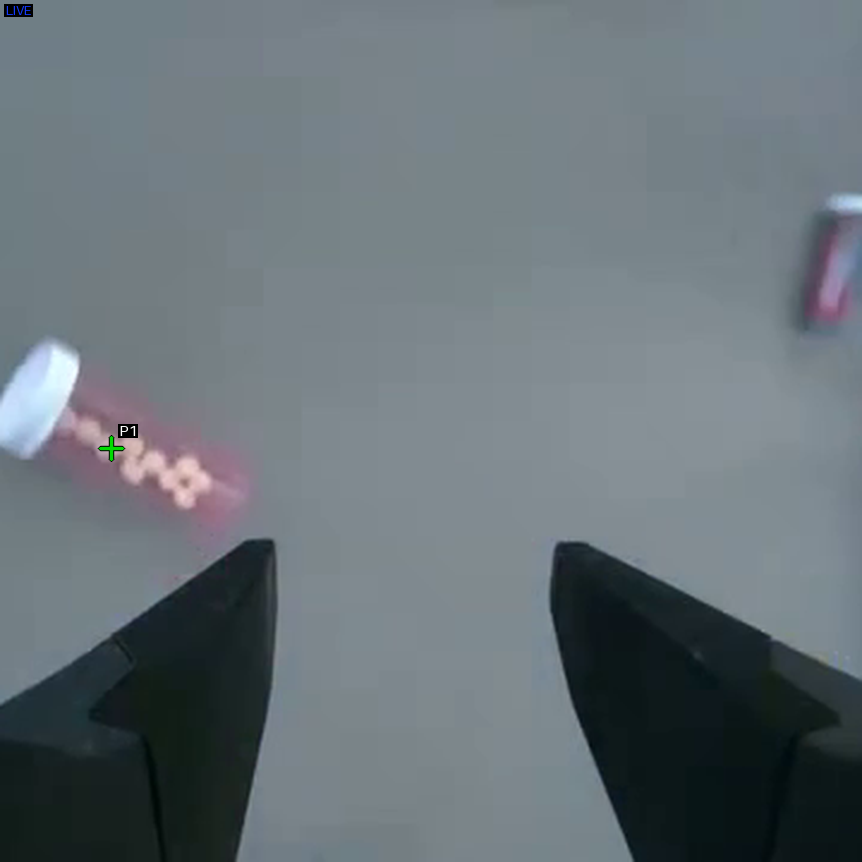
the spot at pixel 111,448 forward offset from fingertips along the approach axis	3.8 inches
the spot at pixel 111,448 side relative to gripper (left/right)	left
